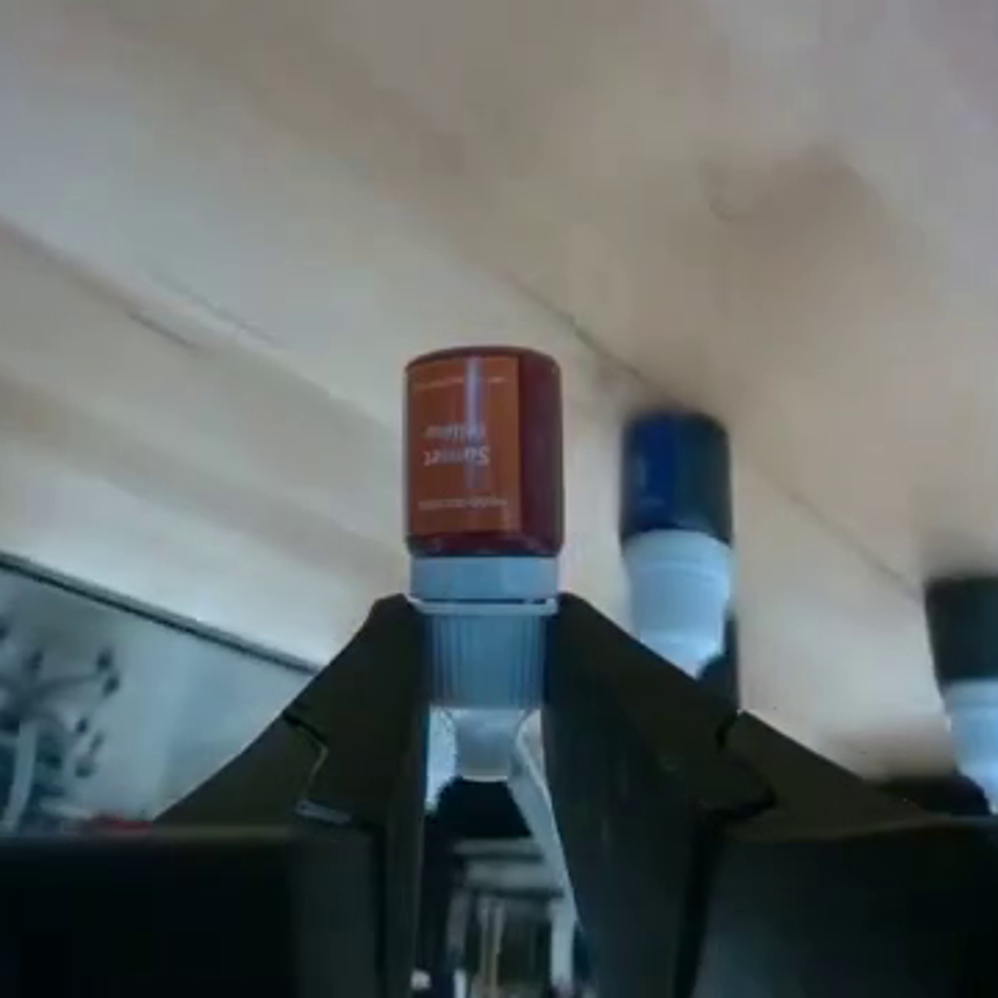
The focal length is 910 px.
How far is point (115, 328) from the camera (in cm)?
15.5
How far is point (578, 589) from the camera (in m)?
0.227
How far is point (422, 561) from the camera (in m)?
0.100
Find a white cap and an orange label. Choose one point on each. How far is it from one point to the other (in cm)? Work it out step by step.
White cap: at (993, 705), depth ≈ 18.2 cm
Orange label: at (464, 461), depth ≈ 9.8 cm
Difference across the image ≈ 12.2 cm
Depth difference = 18.2 - 9.8 = 8.4 cm
Straight-line distance = √(difference across the image² + depth difference²) = √(12.2² + 8.4²) = 14.8 cm
